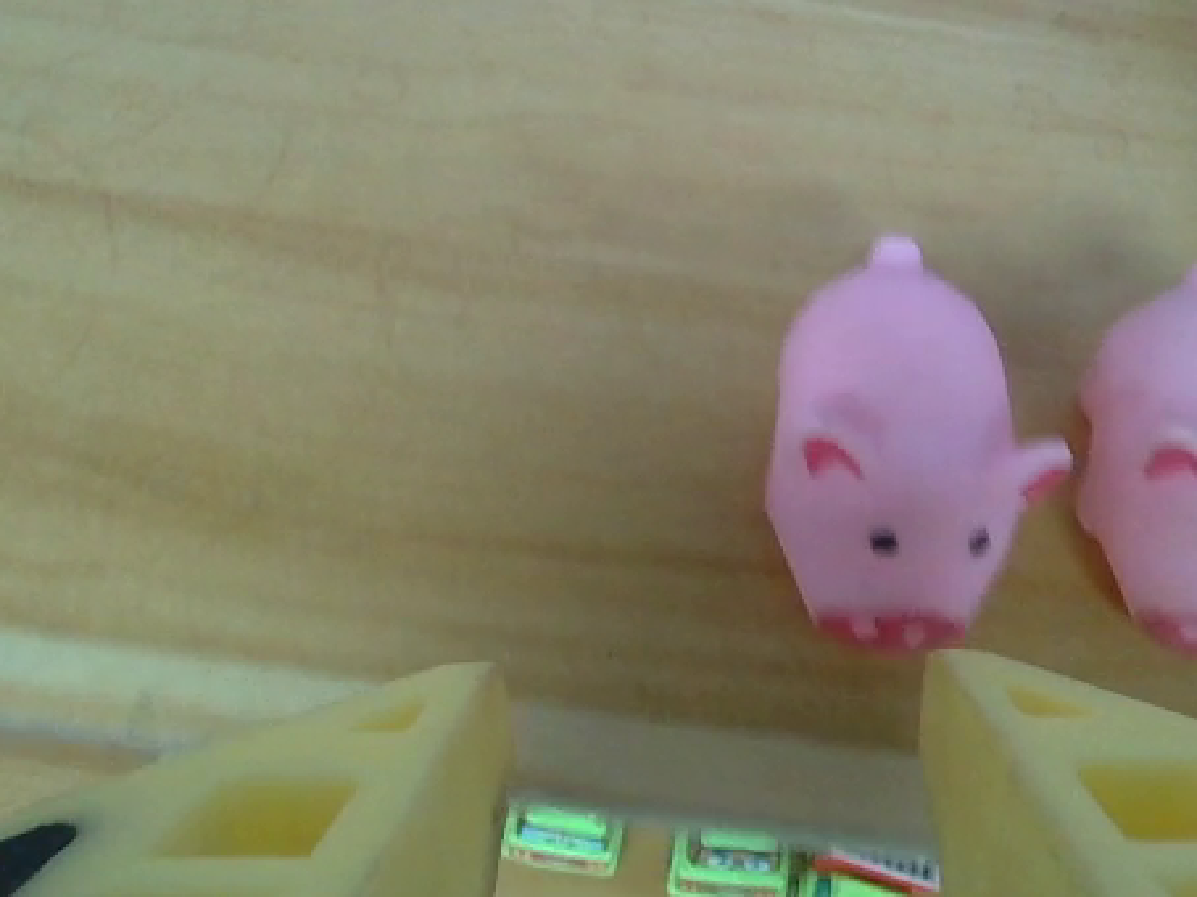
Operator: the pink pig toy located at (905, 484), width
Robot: around 3.3 cm
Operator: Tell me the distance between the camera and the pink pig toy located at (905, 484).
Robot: around 11.7 cm
